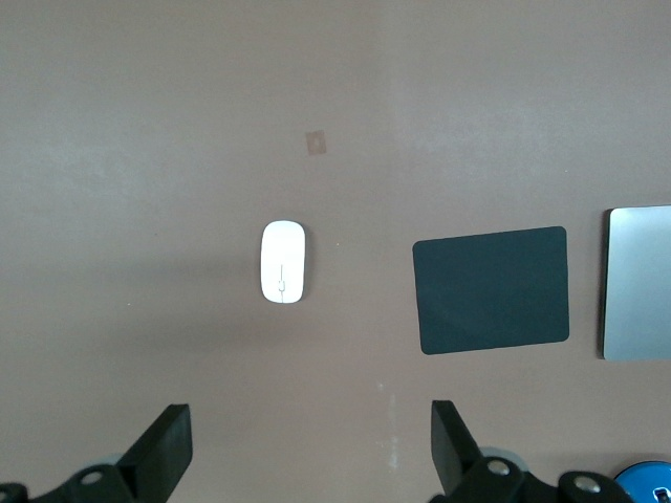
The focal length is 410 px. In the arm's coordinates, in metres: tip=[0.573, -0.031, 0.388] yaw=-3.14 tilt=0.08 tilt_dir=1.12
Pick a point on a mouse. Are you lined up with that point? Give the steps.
Mouse: at (283, 241)
Going straight down, the gripper lands at: (341, 255)
Offset right in the picture ≈ -0.077 m
Offset up in the picture ≈ 0.021 m
Picture right, in the arm's axes = (cos(yaw), sin(yaw)) = (cos(-3.14), sin(-3.14)) = (-1.000, -0.002)
Picture up, in the arm's axes = (-sin(yaw), cos(yaw)) = (0.002, -1.000)
Move = offset right · picture right + offset up · picture up = -0.077 · (-1.000, -0.002) + 0.021 · (0.002, -1.000) = (0.077, -0.021) m
New position = tip + move = (0.573, -0.031) + (0.077, -0.021) = (0.650, -0.052) m
Length of the move = √(0.077² + (-0.021)²) = 0.080 m
Lined up (within 0.02 m)? 0.080 ≥ 0.02, so no
